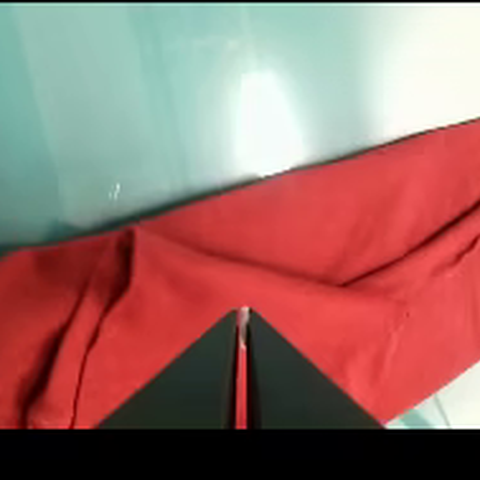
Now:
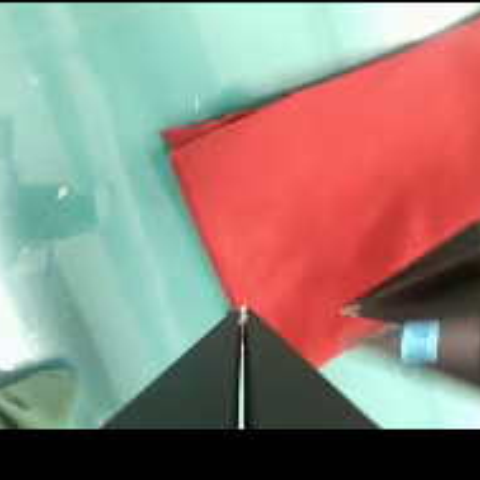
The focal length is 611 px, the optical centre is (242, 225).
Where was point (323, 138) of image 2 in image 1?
[264, 241]
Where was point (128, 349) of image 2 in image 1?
out of view
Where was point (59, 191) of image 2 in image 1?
out of view
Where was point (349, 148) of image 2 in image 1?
[290, 254]
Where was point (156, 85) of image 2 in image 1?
[65, 158]
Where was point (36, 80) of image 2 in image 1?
out of view
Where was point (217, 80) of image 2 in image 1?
[145, 159]
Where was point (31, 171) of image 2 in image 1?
out of view
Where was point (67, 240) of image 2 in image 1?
out of view
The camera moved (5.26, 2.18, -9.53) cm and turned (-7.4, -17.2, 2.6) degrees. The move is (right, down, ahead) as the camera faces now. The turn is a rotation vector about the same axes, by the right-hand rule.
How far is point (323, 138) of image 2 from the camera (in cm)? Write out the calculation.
In image 1: (264, 241)
Lens distortion: small
Corrected for the turn = (264, 241) rotated by (7.4, 17.2, -2.6) degrees = (455, 154)
Disparity in x = 455 - 323 = 132 px
Pixels from centre = 455 - 242 = 213 px
Depth = (focal length * move right - pixels from centre * move ahead) / disparity = (611 * 5.26 - 213 * (-9.53)) / 132 = (3213.86 - (-2029.89)) / 132 = 5243.75 / 132 = 39.7 cm
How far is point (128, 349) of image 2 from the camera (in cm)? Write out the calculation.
In image 1: out of view, so can't triangulate
Depth by eye: about 37.8 cm
